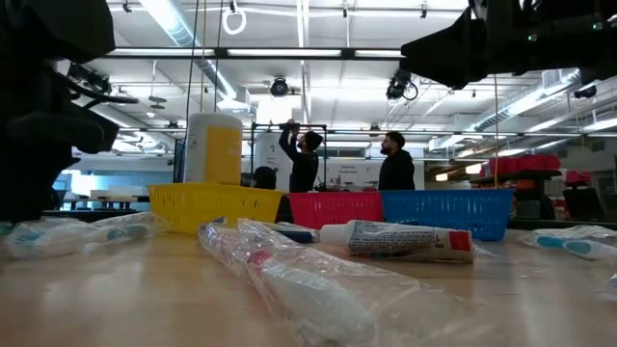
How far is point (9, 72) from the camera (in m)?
0.276
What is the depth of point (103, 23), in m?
0.275
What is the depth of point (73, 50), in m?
0.269
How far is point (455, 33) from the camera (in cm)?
34.6
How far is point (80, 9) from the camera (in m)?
0.259
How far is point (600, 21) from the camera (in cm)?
32.7
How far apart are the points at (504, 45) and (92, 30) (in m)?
0.367
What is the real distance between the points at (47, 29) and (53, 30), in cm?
0.5
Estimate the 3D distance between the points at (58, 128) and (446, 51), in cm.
37.7
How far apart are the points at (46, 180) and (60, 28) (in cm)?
13.5
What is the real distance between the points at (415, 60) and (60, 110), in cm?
41.4
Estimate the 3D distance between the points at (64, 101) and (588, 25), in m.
0.541
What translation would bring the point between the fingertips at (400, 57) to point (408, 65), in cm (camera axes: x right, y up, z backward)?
1.7, -0.2, -2.4
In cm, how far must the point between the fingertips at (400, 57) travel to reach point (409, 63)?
3.0
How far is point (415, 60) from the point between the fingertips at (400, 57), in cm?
3.5
